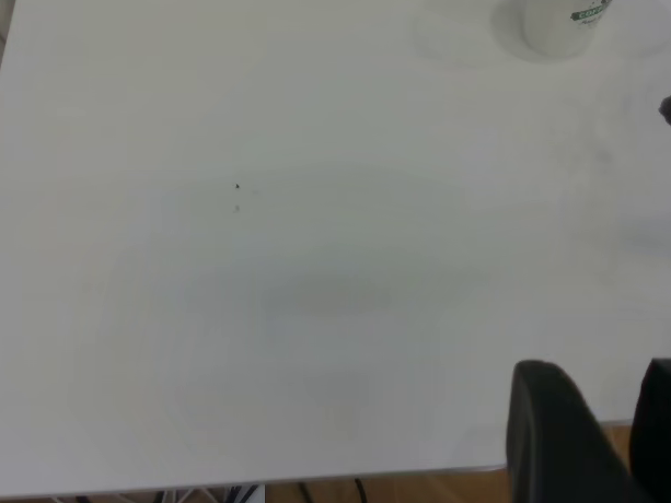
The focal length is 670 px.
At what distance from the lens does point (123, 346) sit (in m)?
0.512

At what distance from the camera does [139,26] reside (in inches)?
25.77

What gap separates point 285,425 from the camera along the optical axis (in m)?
0.479

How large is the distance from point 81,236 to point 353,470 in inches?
11.37

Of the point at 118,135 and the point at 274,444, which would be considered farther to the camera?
the point at 118,135

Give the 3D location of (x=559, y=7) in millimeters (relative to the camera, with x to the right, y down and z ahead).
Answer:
(187, -205, 565)

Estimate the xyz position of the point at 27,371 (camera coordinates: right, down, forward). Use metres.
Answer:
(-0.229, 0.089, 0.507)

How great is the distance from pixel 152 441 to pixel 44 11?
44.5cm

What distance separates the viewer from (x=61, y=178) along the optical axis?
0.581m

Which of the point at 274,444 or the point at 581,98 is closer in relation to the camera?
the point at 274,444

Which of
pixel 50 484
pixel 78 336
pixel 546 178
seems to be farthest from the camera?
pixel 546 178

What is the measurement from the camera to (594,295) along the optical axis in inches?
20.15

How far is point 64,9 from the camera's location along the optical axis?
670mm

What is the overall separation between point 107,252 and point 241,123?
16.1cm

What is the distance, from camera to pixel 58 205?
0.570m

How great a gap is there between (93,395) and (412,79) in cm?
37.9

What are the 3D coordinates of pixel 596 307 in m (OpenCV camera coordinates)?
(0.197, 0.043, 0.508)

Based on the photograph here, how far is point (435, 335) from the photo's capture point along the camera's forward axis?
0.504 m

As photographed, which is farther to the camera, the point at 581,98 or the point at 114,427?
the point at 581,98

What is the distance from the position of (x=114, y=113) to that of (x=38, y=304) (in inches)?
7.36

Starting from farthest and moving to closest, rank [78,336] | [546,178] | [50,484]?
[546,178], [78,336], [50,484]

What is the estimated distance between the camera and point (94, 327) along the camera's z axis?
0.519 m
